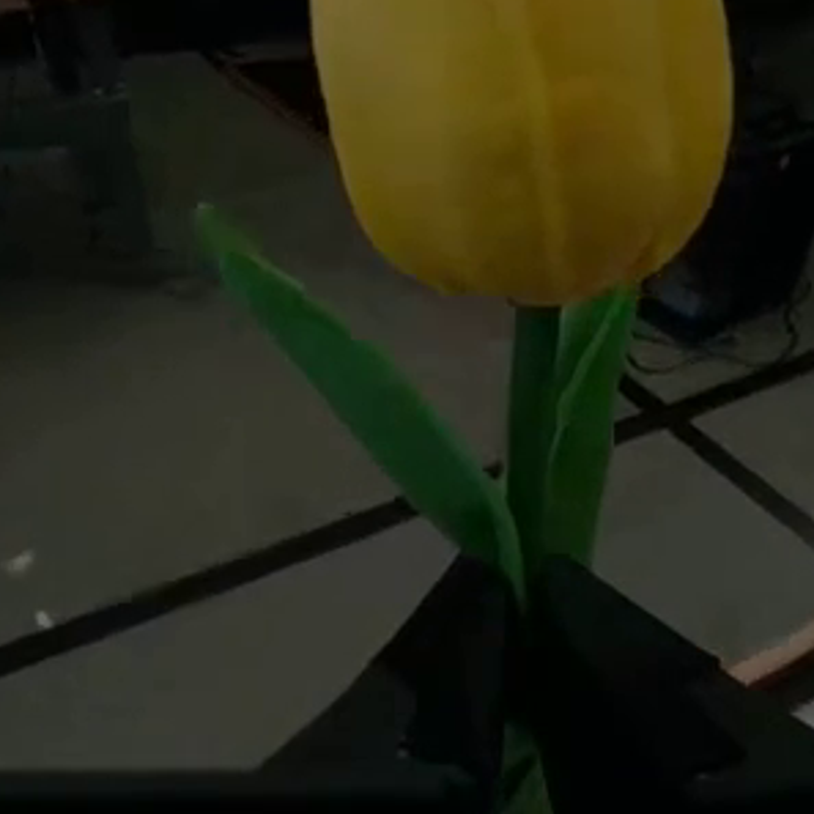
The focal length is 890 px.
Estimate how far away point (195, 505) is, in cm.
195.1
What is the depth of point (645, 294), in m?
2.560
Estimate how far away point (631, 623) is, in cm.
8.4
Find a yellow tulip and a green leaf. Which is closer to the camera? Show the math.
Yellow tulip: at (522, 58), depth ~ 7.5 cm
Green leaf: at (357, 379), depth ~ 10.3 cm
Comparison: 7.5 < 10.3
Answer: yellow tulip
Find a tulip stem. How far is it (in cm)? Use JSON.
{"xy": [538, 319], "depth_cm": 9.8}
